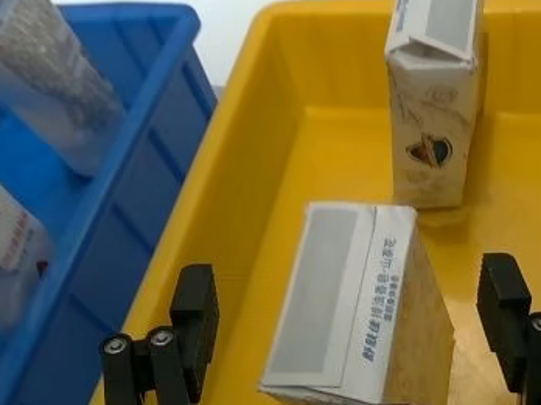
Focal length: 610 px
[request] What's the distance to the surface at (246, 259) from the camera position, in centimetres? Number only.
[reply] 29.8
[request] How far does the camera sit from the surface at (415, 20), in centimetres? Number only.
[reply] 22.3
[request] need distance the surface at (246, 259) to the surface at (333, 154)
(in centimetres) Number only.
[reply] 8.3
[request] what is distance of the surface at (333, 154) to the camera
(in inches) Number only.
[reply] 13.4
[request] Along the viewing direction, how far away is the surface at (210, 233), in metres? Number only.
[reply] 0.267
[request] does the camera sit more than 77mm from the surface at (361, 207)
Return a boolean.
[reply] true
